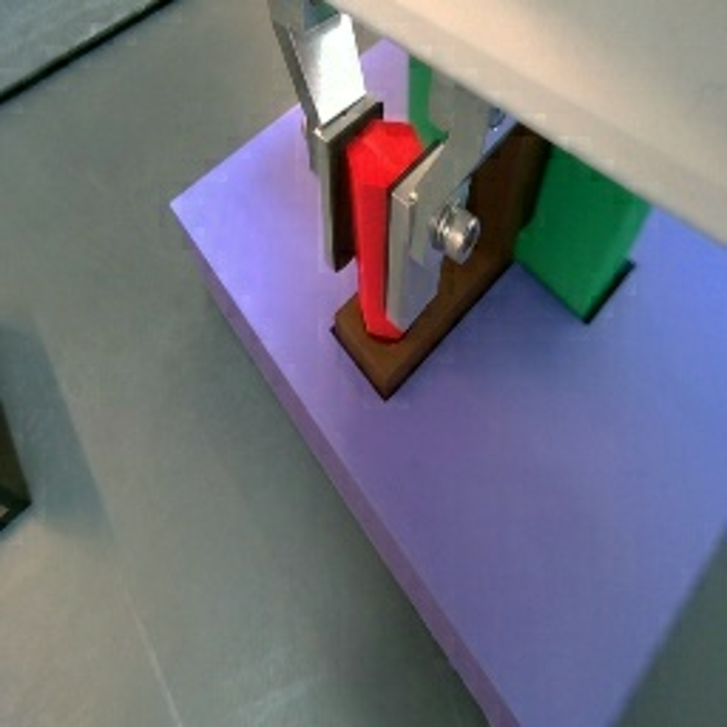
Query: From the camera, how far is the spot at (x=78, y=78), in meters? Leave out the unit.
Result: 0.357
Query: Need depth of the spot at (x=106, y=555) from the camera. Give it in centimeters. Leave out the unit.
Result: 20.7
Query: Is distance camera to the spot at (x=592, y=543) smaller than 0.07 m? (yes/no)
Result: No.
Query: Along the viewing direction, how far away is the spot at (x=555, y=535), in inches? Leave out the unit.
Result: 5.6
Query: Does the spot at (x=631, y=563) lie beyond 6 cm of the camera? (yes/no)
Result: Yes.
